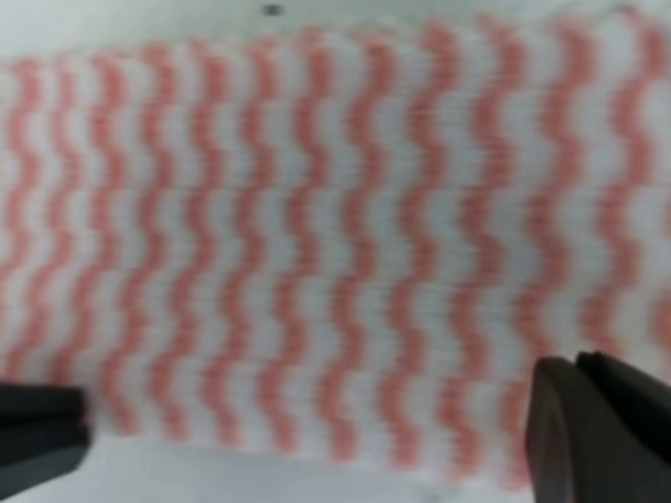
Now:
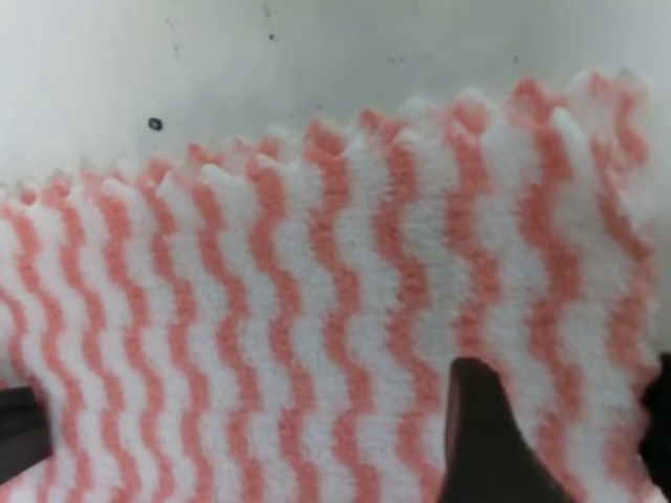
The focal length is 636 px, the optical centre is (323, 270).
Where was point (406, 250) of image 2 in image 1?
[497, 131]
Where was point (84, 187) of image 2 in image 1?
[185, 49]
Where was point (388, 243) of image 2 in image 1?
[481, 123]
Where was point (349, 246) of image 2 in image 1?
[442, 124]
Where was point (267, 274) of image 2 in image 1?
[355, 144]
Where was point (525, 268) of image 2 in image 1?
[607, 154]
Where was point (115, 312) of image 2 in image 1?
[188, 170]
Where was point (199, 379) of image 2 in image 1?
[260, 244]
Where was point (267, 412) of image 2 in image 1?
[324, 282]
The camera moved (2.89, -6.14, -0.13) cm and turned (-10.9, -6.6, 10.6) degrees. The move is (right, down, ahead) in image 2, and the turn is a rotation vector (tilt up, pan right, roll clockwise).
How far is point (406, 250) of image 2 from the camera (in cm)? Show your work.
Same point in image 1: (497, 131)
Lens distortion: small
Corrected for the turn = (497, 131) rotated by (10.9, 6.6, -10.6) degrees = (550, -52)
Shift in y = -52 - 250 = -302 px
Pixels from centre = -52 - 270 = -322 px
Depth = (focal length * move down - pixels from centre * move ahead) / shift = (636 * (-6.14) - (-322) * (-0.13)) / (-302) = (-3905.04 - 41.86) / (-302) = -3946.9 / (-302) = 13.1 cm
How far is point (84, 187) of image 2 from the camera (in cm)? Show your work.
Same point in image 1: (185, 49)
Lens distortion: small
Corrected for the turn = (185, 49) rotated by (10.9, 6.6, -10.6) degrees = (200, -65)
Shift in y = -65 - 187 = -252 px
Pixels from centre = -65 - 270 = -335 px
Depth = (focal length * move down - pixels from centre * move ahead) / shift = (636 * (-6.14) - (-335) * (-0.13)) / (-252) = (-3905.04 - 43.55) / (-252) = -3948.59 / (-252) = 15.7 cm
